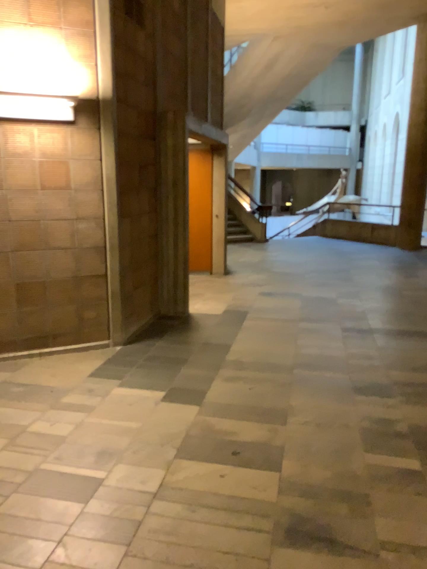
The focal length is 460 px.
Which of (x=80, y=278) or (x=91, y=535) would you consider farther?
(x=80, y=278)

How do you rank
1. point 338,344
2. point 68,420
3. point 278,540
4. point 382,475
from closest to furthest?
1. point 278,540
2. point 382,475
3. point 68,420
4. point 338,344

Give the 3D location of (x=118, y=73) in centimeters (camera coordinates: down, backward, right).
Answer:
(-177, -402, -82)

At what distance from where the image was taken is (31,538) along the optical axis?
2039mm

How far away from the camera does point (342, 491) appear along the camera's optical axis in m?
2.38

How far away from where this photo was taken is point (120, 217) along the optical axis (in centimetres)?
429

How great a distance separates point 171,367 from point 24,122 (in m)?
2.32

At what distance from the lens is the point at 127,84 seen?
4.14 m

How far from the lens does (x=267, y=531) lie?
2.10 m

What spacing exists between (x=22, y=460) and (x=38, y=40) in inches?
121

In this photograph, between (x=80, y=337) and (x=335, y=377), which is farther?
(x=80, y=337)

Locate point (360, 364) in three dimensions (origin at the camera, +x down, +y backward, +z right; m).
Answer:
(0.75, -4.06, 1.29)

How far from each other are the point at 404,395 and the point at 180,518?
2059mm

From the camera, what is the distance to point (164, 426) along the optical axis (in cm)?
298

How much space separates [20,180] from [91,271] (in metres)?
0.97

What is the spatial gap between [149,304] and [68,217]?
1319 mm

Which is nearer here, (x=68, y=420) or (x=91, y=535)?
(x=91, y=535)

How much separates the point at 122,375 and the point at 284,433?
4.74 ft

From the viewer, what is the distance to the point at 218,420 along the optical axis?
121 inches

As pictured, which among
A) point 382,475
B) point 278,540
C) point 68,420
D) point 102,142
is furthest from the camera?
point 102,142

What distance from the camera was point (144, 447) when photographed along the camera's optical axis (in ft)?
9.04

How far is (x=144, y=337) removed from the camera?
461cm

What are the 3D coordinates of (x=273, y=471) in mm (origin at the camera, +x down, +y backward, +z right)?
(1053, -2535, 332)
